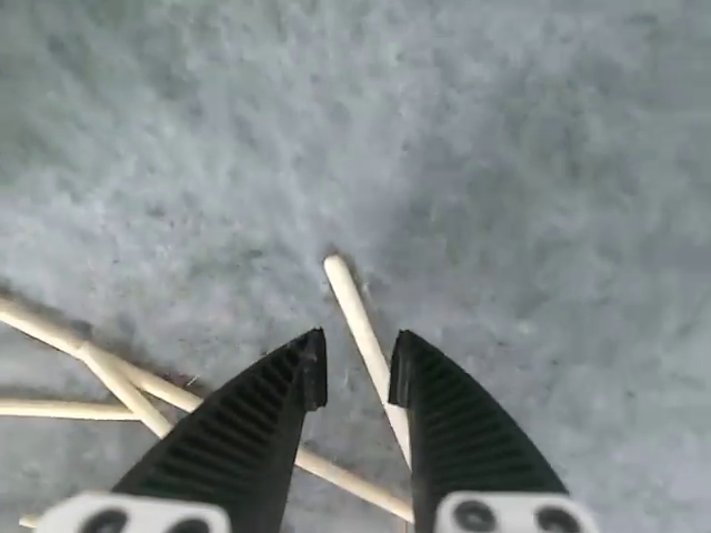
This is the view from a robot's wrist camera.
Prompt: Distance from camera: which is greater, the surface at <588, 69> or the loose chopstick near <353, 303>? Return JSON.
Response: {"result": "loose chopstick near <353, 303>"}

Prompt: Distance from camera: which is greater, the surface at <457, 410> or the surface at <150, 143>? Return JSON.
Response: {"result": "surface at <150, 143>"}

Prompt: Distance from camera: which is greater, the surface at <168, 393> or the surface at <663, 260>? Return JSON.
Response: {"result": "surface at <168, 393>"}

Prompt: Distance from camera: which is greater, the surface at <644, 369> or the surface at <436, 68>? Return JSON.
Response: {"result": "surface at <644, 369>"}

